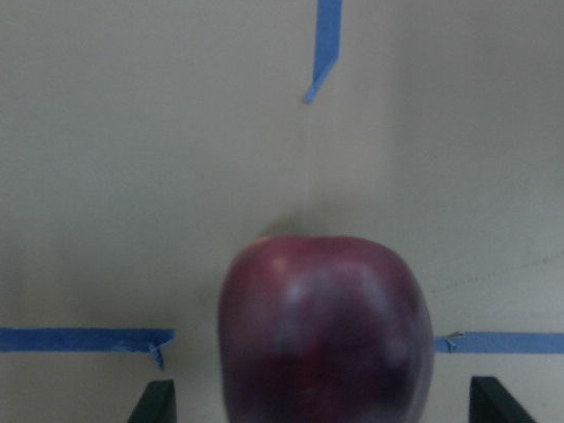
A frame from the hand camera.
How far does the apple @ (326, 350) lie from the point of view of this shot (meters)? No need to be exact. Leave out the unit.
0.17

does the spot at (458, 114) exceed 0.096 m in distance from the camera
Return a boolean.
true

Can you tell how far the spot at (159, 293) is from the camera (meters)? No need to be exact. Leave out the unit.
0.19

